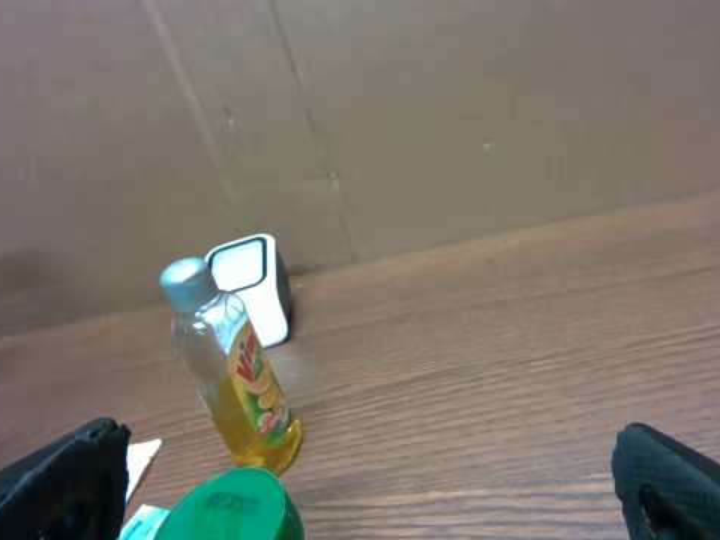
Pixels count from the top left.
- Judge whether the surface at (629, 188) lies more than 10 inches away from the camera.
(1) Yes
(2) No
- (1)
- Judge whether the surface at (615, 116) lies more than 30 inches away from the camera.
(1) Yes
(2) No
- (2)
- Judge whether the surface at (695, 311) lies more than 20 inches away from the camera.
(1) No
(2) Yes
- (1)
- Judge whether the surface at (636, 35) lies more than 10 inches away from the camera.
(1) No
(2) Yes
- (2)
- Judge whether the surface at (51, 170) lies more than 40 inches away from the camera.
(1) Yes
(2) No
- (2)
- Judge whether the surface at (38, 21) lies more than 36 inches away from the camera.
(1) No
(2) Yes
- (1)
